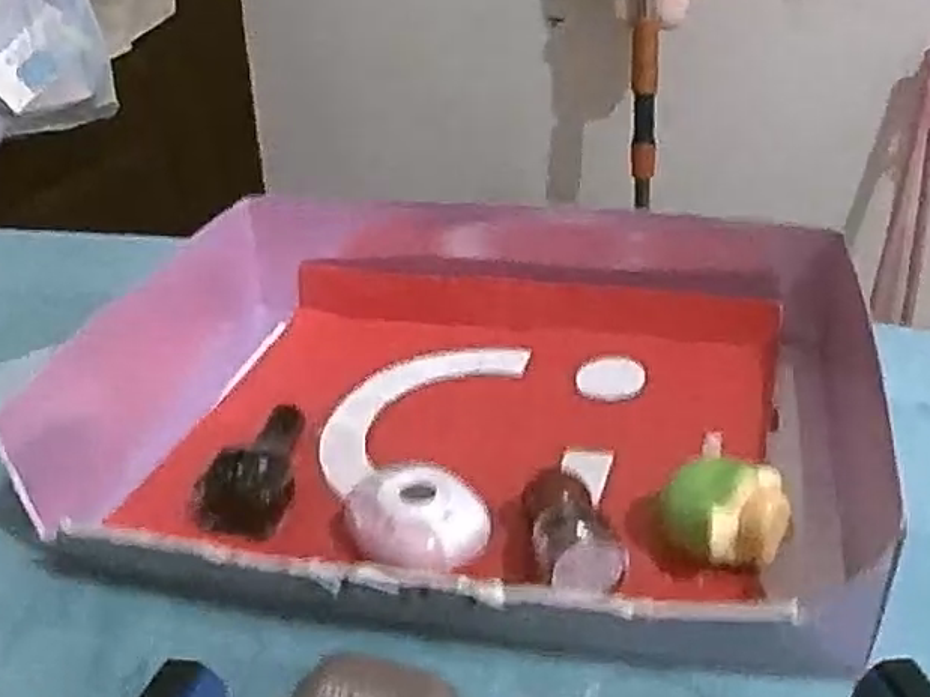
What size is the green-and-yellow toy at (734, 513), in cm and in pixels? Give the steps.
True span ≈ 4.6 cm
Edges: (671, 477), (785, 542)
Span in the image = √((785 - 671)² + (542 - 477)²) = 131 px
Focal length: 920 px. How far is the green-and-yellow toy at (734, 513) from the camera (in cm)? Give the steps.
Distance from the camera = focal length × true span / span in the image = 920 × 4.6 / 131 = 32.3 cm
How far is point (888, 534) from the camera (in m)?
0.257
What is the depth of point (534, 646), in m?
0.298
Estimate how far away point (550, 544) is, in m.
0.310
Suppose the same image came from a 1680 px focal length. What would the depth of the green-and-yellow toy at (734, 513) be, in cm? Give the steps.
Distance from the camera = focal length × true span / span in the image = 1680 × 4.6 / 131 = 59.0 cm
